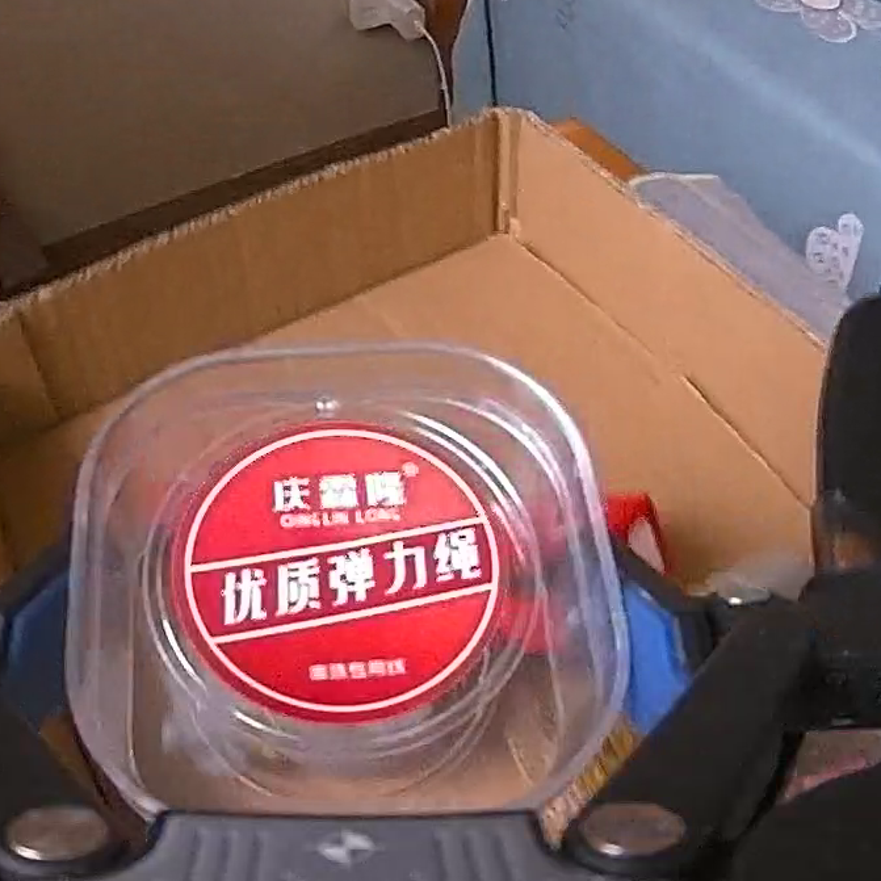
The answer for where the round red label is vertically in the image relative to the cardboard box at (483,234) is down.
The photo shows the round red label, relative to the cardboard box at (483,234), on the left.
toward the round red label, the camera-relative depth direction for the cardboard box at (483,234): closer
